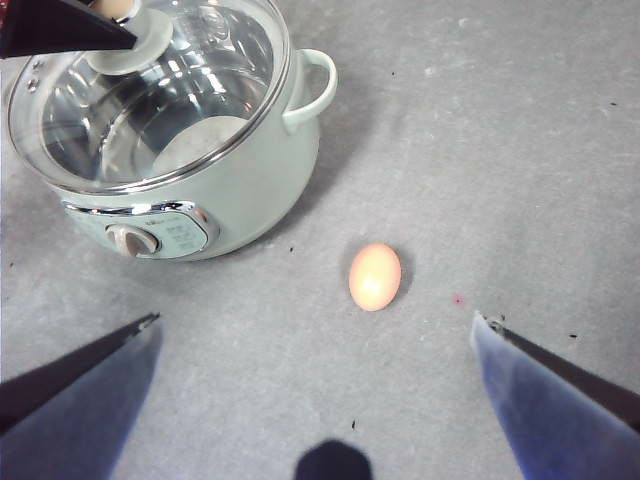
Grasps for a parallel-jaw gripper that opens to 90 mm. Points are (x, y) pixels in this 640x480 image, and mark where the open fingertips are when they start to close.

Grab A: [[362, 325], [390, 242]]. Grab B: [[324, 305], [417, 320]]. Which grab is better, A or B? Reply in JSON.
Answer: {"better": "A", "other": "slips"}

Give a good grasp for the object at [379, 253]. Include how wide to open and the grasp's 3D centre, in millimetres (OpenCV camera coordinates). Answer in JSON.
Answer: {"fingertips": [[342, 271], [411, 293]], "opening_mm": 63, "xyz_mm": [42, 38, 391]}

